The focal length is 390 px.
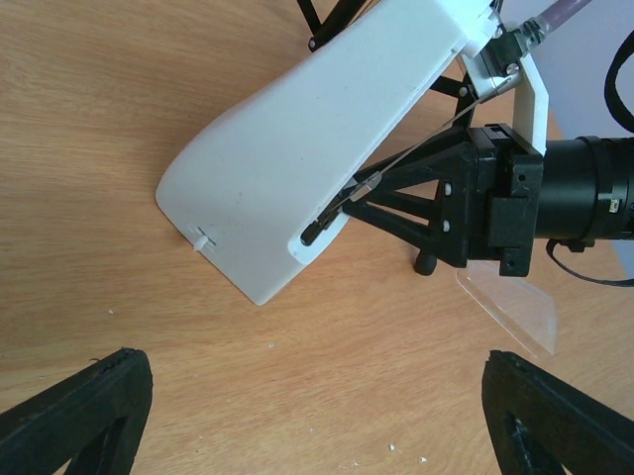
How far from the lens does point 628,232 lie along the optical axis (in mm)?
201

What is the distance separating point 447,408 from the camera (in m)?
0.320

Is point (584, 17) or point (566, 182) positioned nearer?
point (566, 182)

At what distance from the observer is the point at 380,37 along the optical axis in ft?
0.518

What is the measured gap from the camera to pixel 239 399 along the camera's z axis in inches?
9.26

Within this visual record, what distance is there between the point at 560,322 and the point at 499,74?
0.386 m

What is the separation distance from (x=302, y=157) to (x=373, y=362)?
181 mm

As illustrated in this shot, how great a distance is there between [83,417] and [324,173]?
14.2cm

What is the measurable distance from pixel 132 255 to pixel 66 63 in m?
0.138

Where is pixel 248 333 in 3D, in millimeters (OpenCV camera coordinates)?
(-43, 65, 252)

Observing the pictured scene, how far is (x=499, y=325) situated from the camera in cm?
39.6

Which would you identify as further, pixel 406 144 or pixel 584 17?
pixel 584 17

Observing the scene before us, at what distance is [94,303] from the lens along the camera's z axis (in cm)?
21.2

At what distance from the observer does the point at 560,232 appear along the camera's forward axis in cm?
20.9

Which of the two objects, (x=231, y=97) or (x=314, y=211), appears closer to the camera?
(x=314, y=211)

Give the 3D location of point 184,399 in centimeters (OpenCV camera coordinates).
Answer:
(-7.3, 9.4, 21.9)

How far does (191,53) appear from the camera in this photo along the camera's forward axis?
1.020 ft

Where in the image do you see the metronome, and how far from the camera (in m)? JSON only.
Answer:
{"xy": [287, 148], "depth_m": 0.190}
